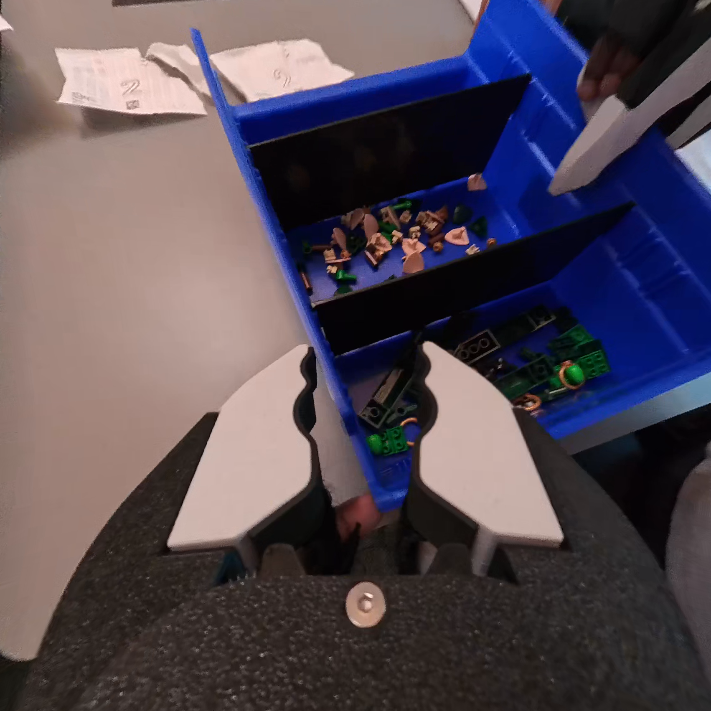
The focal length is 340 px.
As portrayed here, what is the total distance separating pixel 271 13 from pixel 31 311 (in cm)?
40.0

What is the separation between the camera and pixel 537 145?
24.4 cm

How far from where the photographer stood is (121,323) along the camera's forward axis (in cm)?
24.3

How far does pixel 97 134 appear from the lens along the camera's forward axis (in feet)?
1.020

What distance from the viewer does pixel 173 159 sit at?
0.305 metres

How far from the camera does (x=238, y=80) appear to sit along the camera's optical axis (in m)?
0.333

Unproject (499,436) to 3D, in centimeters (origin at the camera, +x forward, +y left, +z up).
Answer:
(8.1, -3.6, -2.1)

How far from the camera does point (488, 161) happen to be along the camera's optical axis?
11.36 inches

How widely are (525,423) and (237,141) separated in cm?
18.6

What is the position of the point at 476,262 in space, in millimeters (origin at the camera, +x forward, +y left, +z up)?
(185, -67, 50)

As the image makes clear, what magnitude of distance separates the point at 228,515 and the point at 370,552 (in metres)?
0.156

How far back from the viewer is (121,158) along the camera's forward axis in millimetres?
302

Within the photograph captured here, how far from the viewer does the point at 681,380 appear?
0.146m

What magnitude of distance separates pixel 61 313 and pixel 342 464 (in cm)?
22.2

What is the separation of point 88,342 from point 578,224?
0.319m

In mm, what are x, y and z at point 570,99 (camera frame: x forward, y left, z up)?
(215, -135, 158)

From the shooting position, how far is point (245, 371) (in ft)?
0.766

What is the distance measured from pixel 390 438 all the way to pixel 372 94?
0.264 meters

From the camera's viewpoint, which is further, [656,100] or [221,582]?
[656,100]

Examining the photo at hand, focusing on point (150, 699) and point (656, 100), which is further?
point (656, 100)
